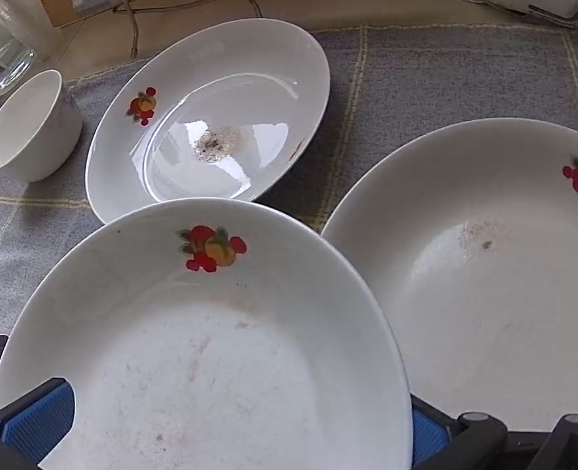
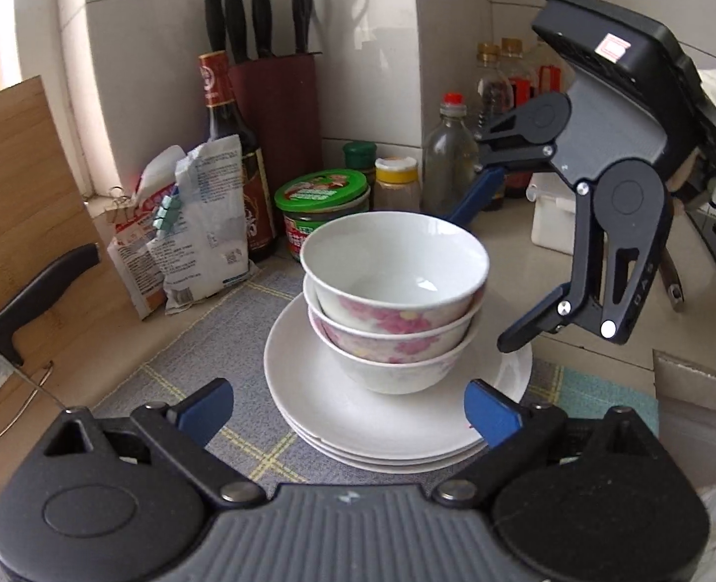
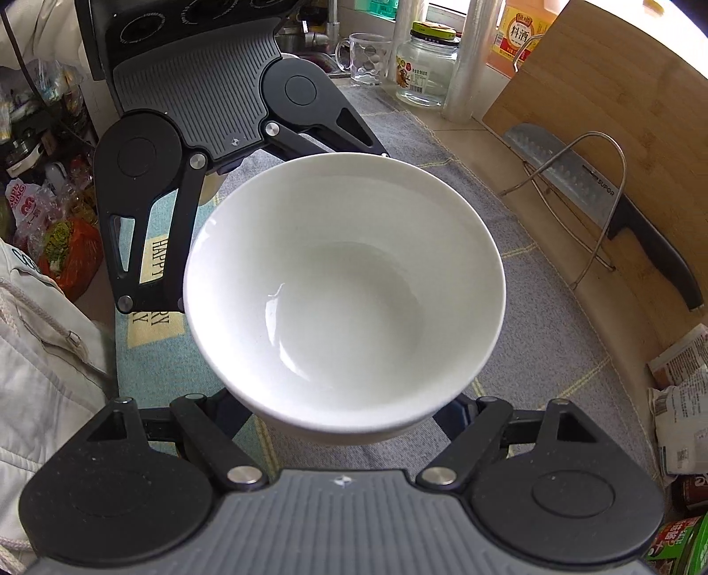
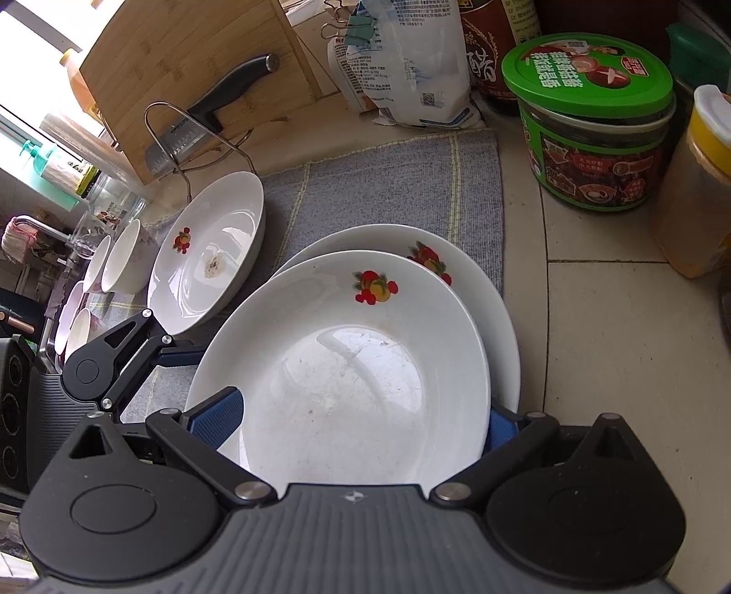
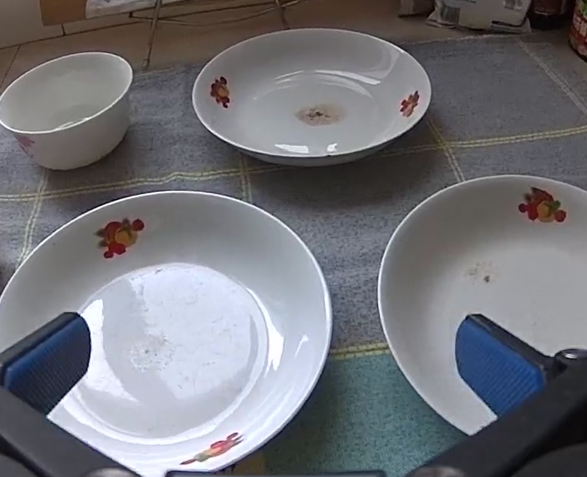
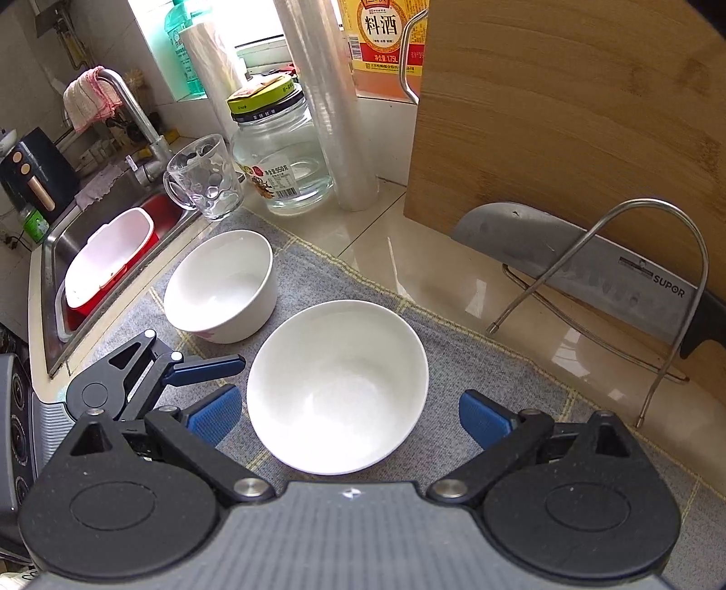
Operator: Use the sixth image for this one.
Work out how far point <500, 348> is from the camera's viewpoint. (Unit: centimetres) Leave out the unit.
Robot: 23.3
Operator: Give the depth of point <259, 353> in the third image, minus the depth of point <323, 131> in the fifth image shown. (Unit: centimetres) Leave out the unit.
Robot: -29.9
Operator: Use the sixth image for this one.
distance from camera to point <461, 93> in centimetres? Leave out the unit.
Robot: 17.3
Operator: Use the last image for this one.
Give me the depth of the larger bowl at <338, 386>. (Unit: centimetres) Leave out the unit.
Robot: 24.0
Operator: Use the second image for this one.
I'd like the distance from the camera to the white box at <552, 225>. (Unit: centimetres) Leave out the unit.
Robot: 38.9
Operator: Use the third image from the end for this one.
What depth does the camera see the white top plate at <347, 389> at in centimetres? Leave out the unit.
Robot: 15.8
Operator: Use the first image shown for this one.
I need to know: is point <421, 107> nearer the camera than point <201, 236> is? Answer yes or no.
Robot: no
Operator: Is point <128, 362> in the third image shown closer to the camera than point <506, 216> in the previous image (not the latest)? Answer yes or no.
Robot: yes
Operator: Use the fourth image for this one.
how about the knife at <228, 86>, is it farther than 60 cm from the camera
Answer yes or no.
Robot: no
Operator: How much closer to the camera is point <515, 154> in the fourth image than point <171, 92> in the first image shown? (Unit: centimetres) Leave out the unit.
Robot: 13.4
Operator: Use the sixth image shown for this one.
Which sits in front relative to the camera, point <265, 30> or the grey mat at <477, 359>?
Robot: grey mat at <477, 359>
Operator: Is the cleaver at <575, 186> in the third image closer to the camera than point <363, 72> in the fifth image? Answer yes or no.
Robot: yes
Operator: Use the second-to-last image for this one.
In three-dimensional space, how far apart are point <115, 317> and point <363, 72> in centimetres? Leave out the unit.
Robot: 28.6
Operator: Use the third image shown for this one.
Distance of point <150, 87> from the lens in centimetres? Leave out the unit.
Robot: 9.8
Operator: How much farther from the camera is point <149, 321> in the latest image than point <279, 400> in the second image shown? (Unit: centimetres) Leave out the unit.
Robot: 12.3
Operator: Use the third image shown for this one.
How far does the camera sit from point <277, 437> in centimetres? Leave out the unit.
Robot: 19.9
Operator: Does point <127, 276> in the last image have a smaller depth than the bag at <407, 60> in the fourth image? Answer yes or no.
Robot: no
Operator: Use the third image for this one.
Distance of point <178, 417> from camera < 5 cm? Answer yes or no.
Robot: no
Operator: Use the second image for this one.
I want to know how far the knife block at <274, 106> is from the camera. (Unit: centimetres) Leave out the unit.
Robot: 37.9
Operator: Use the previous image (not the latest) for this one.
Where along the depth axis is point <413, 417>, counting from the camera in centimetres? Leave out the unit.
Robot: 26.4
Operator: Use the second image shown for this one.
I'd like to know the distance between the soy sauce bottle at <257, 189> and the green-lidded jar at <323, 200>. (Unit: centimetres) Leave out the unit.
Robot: 7.9
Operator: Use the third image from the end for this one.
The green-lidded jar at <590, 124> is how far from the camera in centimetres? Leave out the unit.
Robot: 10.9
